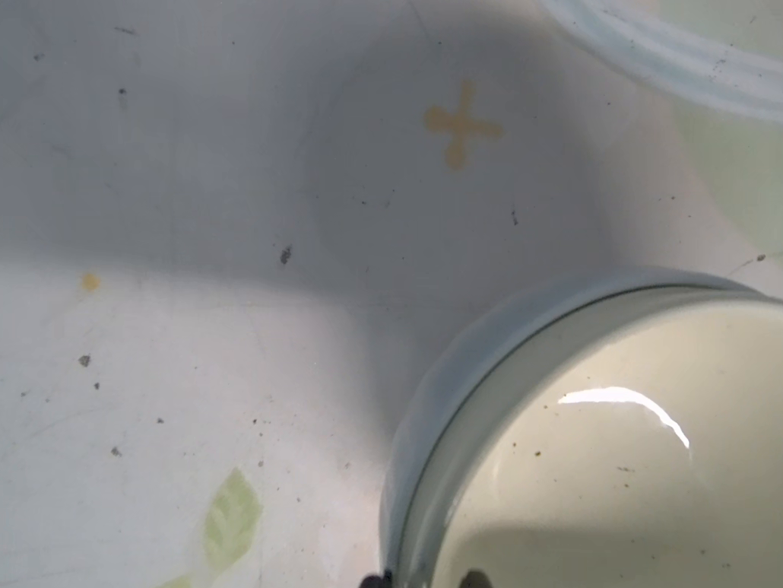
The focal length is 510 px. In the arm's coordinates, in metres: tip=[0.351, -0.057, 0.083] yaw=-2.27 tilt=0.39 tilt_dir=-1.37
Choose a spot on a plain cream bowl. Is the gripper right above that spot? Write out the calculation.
Plain cream bowl: pixel (657, 514)
Spot straight below the gripper: (425, 578)
Gap right in the image: about 0.074 m
Gap up in the image: about -0.017 m (measured in the arm's xy plane; from this camera angle, the point appears above the landing spot)
Image right, in the arm's axes = (cos(yaw), sin(yaw)) = (cos(-2.27), sin(-2.27)) = (-0.644, -0.765)
Image up, in the arm's axes = (-sin(yaw), cos(yaw)) = (0.765, -0.644)
Move = gap right * image right + gap up * image up = 0.074 * (-0.644, -0.765) + (-0.017) * (0.765, -0.644) = (-0.061, -0.046) m
Goal = tip + move = (0.351, -0.057) + (-0.061, -0.046) = (0.290, -0.103) m
Distance to move = sqrt((-0.061)^2 + (-0.046)^2) = 0.076 m
Lined up (within 0.02 m)? 0.076 >= 0.02, so no
